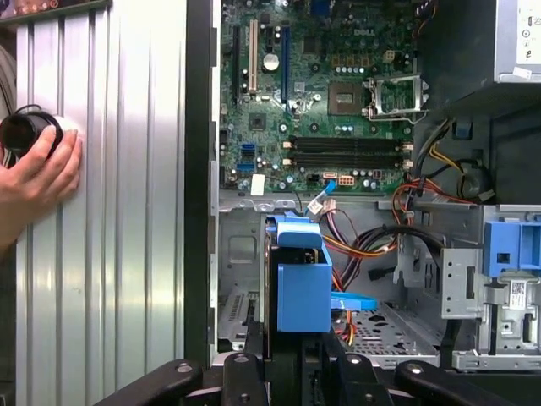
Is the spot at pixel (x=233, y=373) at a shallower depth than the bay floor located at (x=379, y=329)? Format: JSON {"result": true}
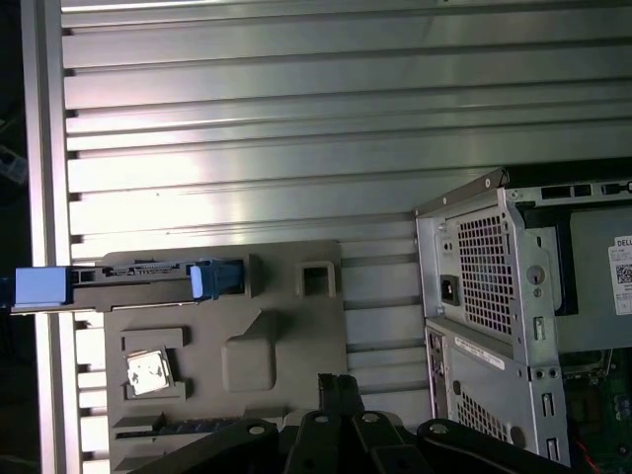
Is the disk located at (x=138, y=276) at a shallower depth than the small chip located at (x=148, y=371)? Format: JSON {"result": true}
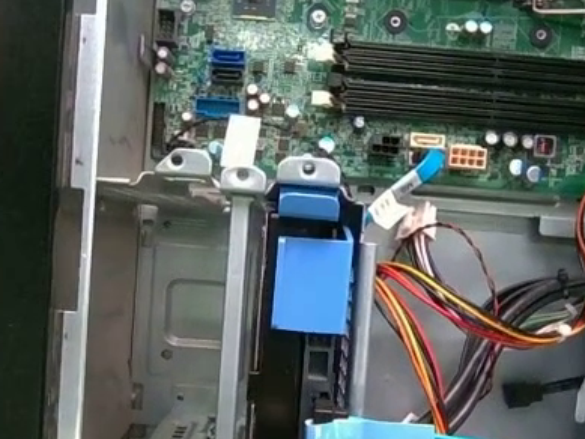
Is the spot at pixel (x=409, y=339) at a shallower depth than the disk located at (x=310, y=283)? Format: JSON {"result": false}
